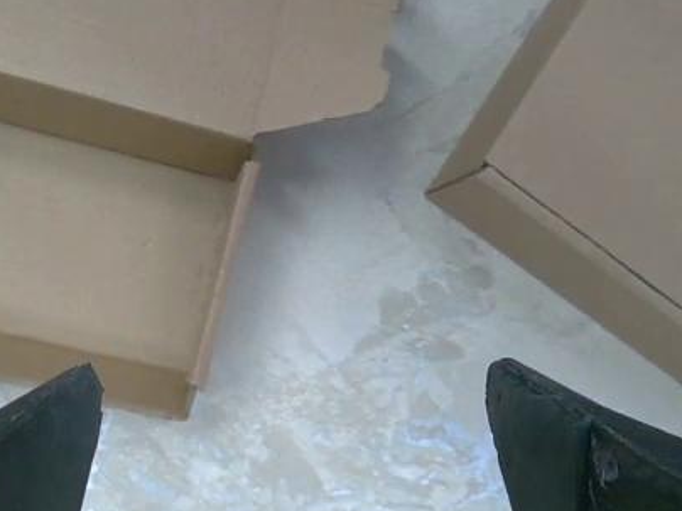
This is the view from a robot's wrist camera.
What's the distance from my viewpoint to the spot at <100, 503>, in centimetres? 27.7
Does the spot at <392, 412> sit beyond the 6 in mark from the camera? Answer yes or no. Yes.
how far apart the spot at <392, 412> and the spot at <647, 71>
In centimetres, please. 18.0
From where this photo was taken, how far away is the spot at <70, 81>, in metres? 0.238
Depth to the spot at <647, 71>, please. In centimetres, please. 27.9
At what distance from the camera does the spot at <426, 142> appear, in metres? 0.321
